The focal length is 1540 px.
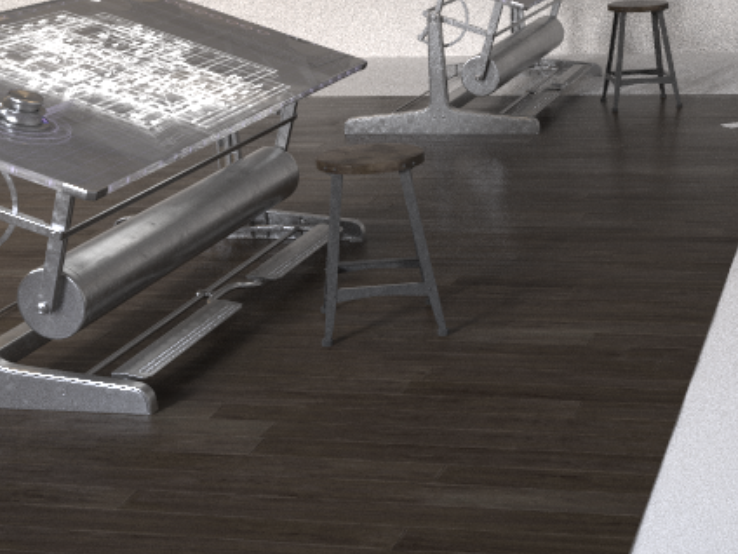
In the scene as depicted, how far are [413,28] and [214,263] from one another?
503cm

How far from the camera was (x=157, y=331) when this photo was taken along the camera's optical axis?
4744 mm

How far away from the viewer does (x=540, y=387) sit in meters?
4.02

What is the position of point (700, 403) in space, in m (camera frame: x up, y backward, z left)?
(-0.32, -3.82, -0.83)

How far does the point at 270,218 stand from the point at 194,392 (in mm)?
1638

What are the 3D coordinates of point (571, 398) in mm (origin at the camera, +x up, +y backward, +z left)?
(-311, -3922, -520)

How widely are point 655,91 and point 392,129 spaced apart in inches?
64.7

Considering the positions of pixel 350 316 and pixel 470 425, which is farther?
pixel 350 316

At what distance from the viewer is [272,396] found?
4.11 m

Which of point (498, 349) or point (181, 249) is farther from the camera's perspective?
point (181, 249)

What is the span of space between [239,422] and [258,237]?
1.89 metres

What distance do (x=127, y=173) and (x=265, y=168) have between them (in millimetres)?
1436

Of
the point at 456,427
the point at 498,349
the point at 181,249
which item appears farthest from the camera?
the point at 181,249

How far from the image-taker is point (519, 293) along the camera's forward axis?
15.9ft

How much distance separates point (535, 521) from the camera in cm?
324

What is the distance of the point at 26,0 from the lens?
1098cm

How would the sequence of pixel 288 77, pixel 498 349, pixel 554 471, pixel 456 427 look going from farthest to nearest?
pixel 288 77, pixel 498 349, pixel 456 427, pixel 554 471

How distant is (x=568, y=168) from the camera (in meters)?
6.58

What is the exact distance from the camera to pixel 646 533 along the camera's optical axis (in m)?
3.14

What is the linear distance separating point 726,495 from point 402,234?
2.56 m

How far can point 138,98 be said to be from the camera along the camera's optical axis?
4.52 meters

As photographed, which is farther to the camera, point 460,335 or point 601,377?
point 460,335

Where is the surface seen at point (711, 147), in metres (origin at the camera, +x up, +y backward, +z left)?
(0.58, -6.80, -1.53)
